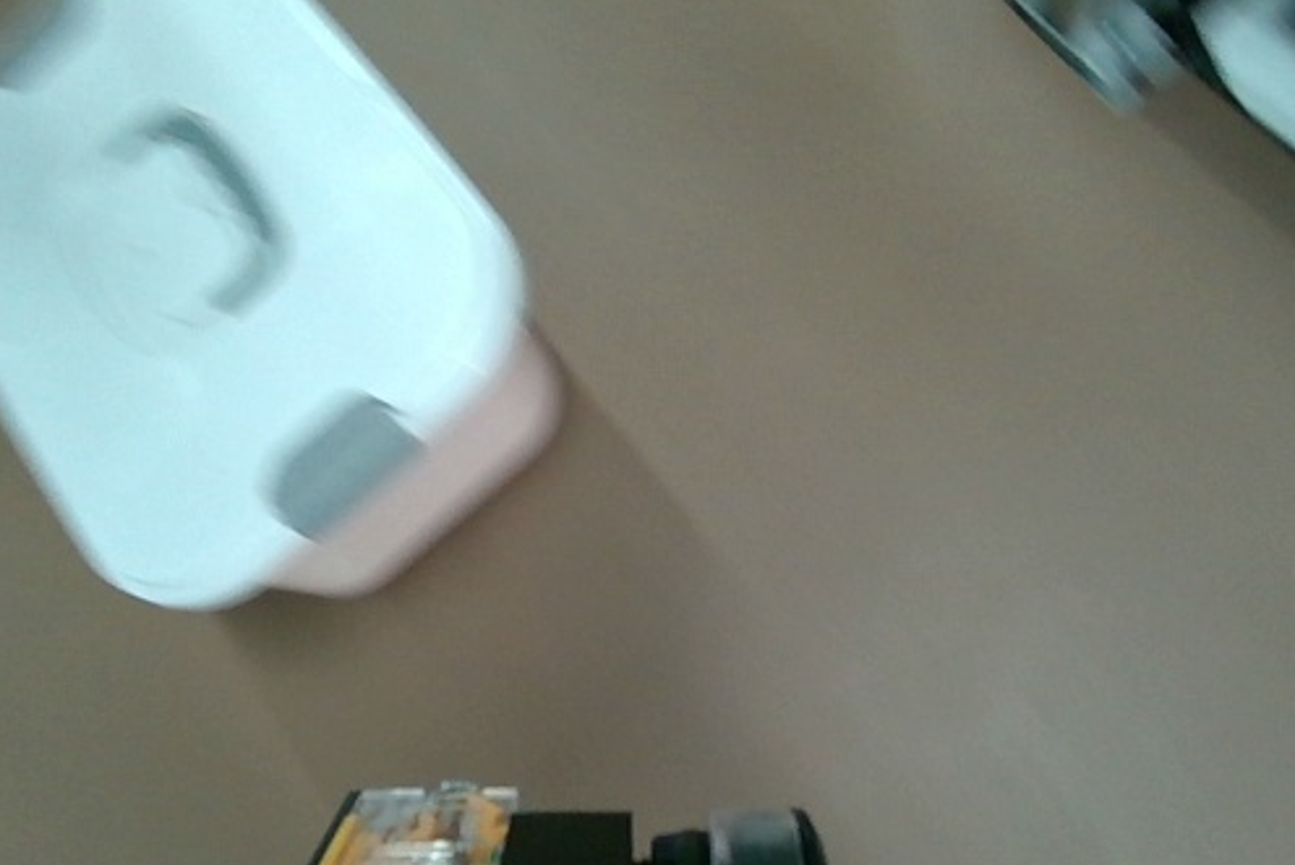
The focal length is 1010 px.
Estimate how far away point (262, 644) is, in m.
0.595
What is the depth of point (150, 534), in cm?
45.2
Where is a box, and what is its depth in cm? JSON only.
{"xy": [207, 265], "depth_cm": 47.3}
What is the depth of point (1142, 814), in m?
0.471
